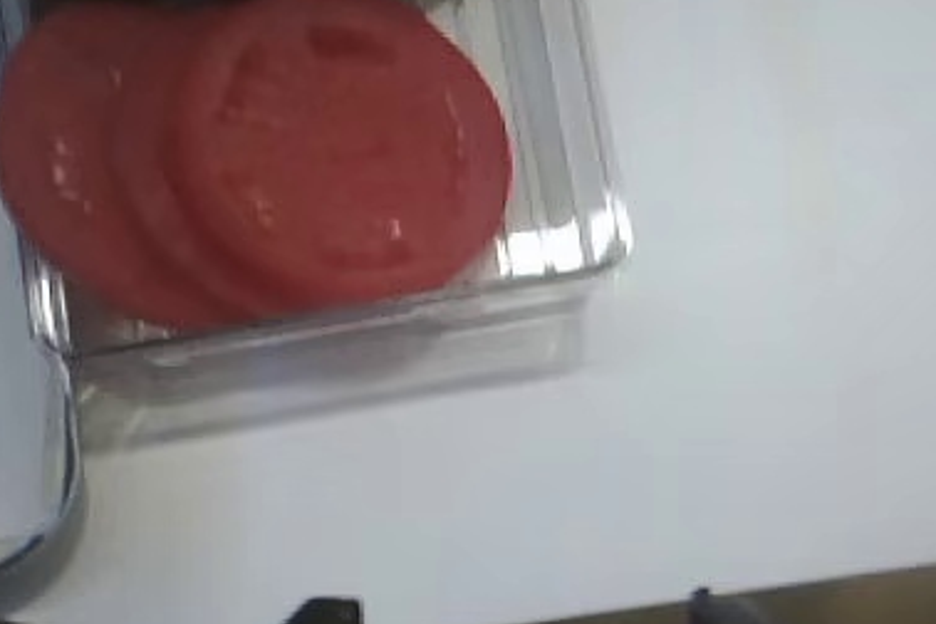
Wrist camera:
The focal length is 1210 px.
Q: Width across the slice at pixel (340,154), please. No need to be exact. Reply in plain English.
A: From the image, the width of the slice at pixel (340,154) is estimated at 3 inches.
